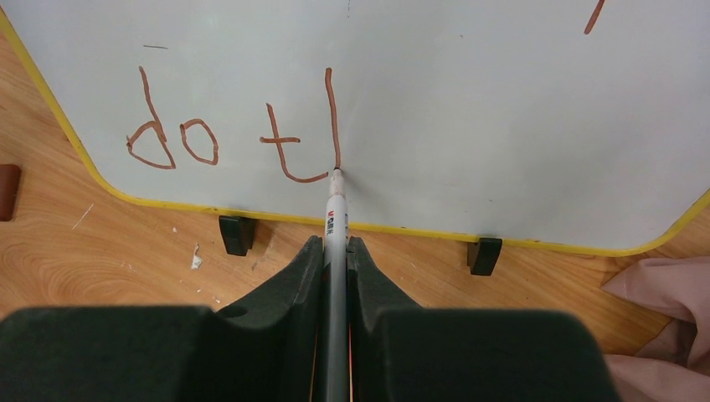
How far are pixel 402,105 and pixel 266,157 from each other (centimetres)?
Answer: Approx. 7.9 centimetres.
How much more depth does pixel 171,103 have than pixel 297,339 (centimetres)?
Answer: Approx. 10.5 centimetres.
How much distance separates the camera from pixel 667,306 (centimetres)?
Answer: Approx. 20.2 centimetres.
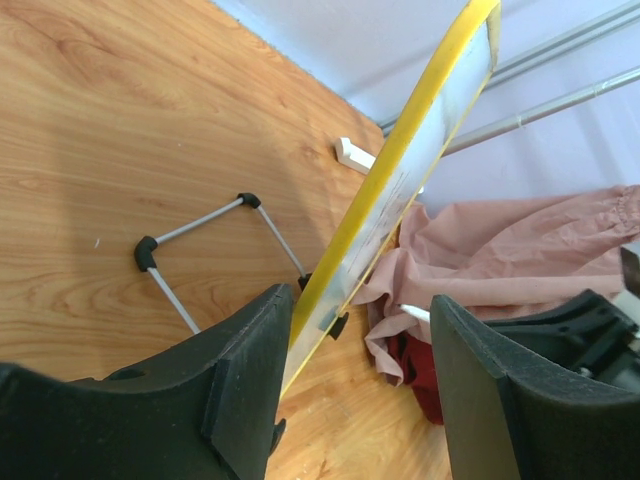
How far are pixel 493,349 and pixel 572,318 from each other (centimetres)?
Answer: Approx. 31.6 centimetres.
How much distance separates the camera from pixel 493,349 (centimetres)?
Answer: Approx. 8.9 centimetres.
